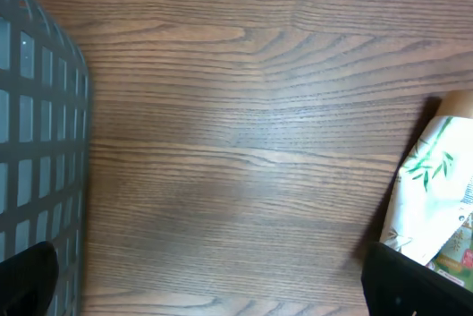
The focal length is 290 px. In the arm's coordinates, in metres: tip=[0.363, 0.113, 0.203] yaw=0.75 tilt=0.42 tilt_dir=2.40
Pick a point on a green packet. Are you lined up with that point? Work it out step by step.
Green packet: at (460, 262)
Going straight down, the gripper lands at: (210, 181)
Offset right in the picture ~ 0.232 m
Offset up in the picture ~ -0.067 m
Picture right, in the arm's axes = (cos(yaw), sin(yaw)) = (cos(0.75), sin(0.75)) = (0.732, 0.682)
Picture up, in the arm's axes = (-sin(yaw), cos(yaw)) = (-0.682, 0.732)
Move = offset right * picture right + offset up * picture up = 0.232 * (0.732, 0.682) + (-0.067) * (-0.682, 0.732) = (0.216, 0.109) m
Target = tip + move = (0.363, 0.113) + (0.216, 0.109) = (0.579, 0.222) m
Length of the move = sqrt(0.216**2 + 0.109**2) = 0.242 m
Lined up (within 0.02 m)? 0.242 >= 0.02, so no
